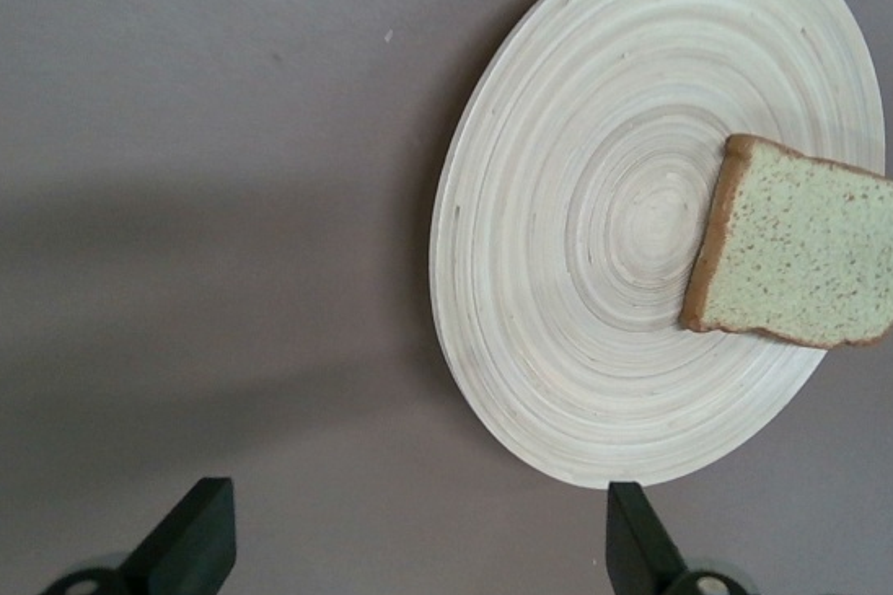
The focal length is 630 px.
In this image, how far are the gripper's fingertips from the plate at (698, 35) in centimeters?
27.2 cm
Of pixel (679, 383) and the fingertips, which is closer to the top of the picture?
pixel (679, 383)
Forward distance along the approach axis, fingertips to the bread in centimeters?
20.8 cm
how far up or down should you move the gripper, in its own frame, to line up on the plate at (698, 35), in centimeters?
up 16.1 cm
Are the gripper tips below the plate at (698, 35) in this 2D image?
yes
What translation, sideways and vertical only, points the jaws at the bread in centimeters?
right 21.5 cm / up 4.8 cm
